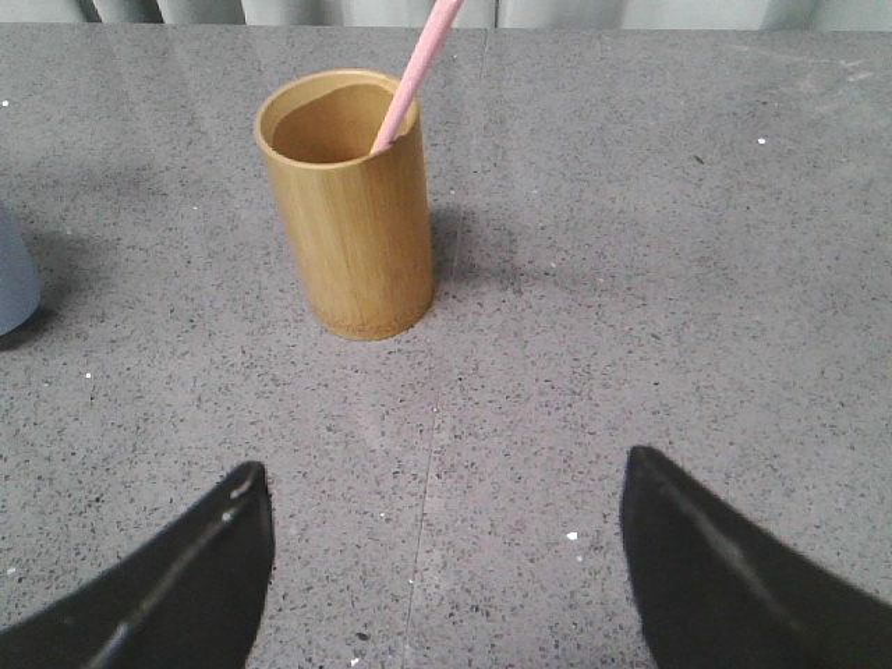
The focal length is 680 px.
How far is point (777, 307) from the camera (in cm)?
40.9
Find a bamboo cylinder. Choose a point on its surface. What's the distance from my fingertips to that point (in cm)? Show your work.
Where the fingertips would meet: at (459, 506), depth ≈ 11.7 cm
Bamboo cylinder: at (351, 205), depth ≈ 32.2 cm
Forward = object depth − fingertip depth = 32.2 − 11.7 = 20.5 cm
Right of the fingertips ≈ -4.5 cm
Down from the fingertips ≈ -8.5 cm
Straight-line distance = √(forward² + right² + down²) = √(20.5² + (-4.5)² + (-8.5)²) = 22.6 cm
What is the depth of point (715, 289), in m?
0.422
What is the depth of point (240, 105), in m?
0.575
